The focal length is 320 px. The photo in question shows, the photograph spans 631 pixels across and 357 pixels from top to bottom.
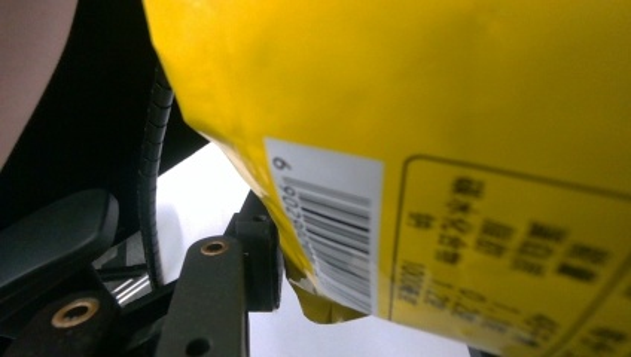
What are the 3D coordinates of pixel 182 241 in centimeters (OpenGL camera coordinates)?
(-12.5, -6.0, -30.3)

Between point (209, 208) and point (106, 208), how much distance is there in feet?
0.285

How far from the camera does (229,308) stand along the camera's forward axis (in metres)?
0.064

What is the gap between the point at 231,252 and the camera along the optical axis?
8.0 cm

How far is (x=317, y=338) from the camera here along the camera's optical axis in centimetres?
20.1

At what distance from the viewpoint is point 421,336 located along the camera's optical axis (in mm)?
181

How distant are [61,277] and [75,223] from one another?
4.4 centimetres

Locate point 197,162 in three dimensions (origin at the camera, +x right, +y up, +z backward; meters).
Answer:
(-0.137, 0.018, -0.375)

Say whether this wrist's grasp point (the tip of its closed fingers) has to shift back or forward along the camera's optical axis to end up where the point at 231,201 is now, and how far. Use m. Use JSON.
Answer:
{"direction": "forward", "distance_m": 0.200}

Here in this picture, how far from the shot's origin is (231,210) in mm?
305

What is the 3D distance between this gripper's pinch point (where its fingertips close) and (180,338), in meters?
0.068

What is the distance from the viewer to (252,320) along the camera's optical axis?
226 millimetres

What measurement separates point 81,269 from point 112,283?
4.061 ft

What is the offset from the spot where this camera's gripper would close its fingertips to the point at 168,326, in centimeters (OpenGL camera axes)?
(-3.5, -2.1, 5.4)

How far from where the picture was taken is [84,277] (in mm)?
287

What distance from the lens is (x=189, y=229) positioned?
0.310m

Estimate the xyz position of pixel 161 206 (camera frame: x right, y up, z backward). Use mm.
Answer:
(-166, -30, -349)

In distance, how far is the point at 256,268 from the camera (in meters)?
0.089

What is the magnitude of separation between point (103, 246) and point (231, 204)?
109mm

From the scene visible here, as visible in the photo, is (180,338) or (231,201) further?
(231,201)

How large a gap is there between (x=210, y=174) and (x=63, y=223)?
135 millimetres
